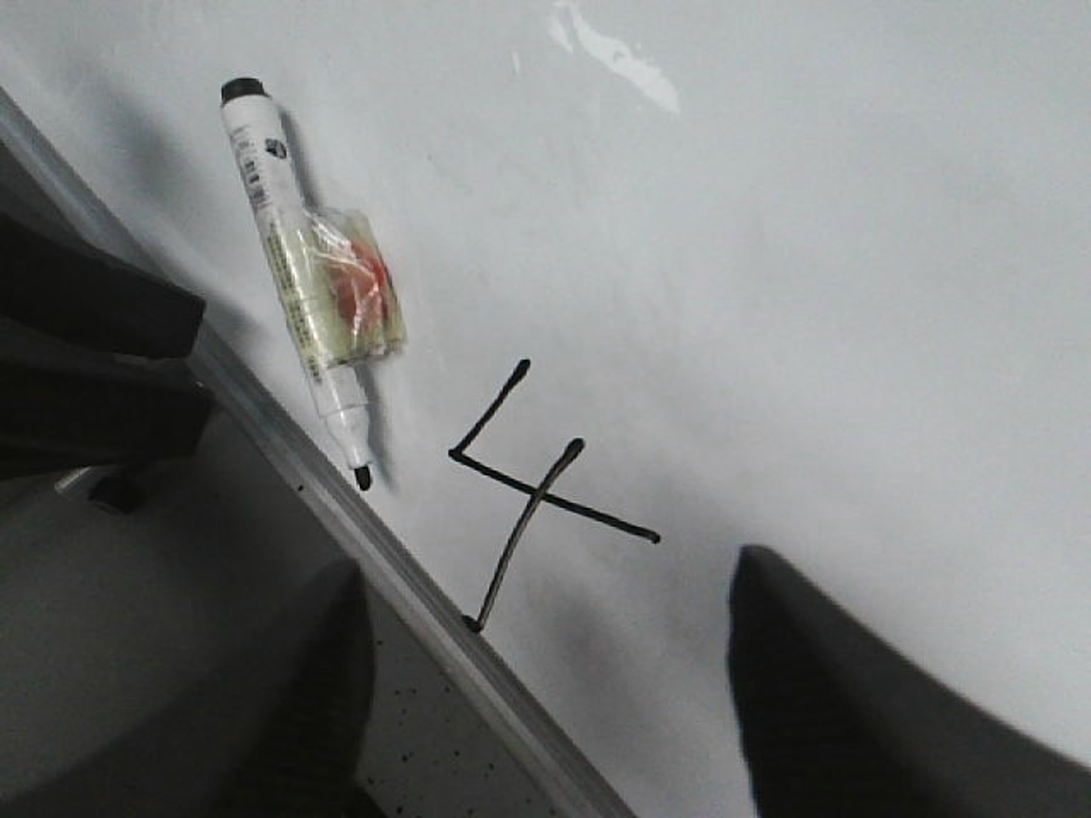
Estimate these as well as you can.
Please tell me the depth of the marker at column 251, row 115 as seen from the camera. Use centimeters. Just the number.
25.8
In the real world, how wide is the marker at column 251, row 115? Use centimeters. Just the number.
1.5
